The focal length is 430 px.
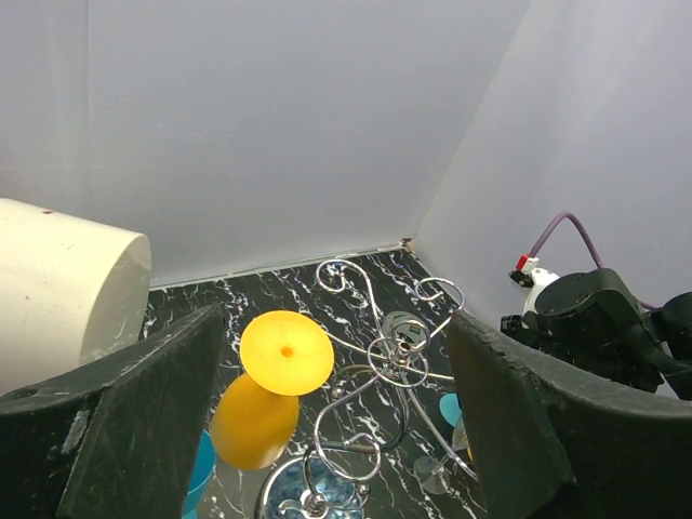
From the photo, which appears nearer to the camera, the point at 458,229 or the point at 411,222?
the point at 458,229

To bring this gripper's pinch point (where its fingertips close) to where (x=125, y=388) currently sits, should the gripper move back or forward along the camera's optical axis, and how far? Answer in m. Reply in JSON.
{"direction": "back", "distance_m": 0.067}

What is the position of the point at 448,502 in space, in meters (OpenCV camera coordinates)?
(0.162, 0.353, 0.619)

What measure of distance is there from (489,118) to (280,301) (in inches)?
23.91

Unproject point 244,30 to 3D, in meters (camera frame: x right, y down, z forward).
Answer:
(-0.136, -0.339, 0.615)

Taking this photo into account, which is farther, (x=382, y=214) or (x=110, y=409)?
(x=382, y=214)

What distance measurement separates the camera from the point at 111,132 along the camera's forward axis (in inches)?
23.94

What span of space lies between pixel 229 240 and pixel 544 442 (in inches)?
31.90

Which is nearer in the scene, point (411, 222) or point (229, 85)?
point (229, 85)

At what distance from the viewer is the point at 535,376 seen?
0.277 feet

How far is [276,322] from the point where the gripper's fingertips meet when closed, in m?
0.20

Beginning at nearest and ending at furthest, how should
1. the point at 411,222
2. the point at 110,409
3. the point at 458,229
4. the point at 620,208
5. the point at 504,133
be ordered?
the point at 110,409 < the point at 620,208 < the point at 504,133 < the point at 458,229 < the point at 411,222

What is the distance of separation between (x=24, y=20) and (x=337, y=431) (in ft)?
2.21

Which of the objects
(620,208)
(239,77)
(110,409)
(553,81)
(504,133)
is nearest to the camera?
(110,409)

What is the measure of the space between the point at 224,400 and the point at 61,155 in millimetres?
442

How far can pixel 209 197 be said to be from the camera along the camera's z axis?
0.76 meters

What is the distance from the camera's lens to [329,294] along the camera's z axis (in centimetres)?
90.5

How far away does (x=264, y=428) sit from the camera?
37.3cm

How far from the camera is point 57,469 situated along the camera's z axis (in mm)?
63

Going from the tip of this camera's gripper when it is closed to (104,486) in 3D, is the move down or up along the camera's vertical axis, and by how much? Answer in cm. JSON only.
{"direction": "down", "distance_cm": 2.1}

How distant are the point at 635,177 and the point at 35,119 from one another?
2.988 feet

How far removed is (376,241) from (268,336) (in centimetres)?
80.1

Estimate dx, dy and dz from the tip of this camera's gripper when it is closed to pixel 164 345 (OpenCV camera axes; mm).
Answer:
(-41, 1, -46)

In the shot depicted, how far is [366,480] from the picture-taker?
23.49 inches

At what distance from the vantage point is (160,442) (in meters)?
0.10

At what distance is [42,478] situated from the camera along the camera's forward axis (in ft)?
0.20

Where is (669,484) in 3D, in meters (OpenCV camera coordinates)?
(0.042, 0.028, 0.053)
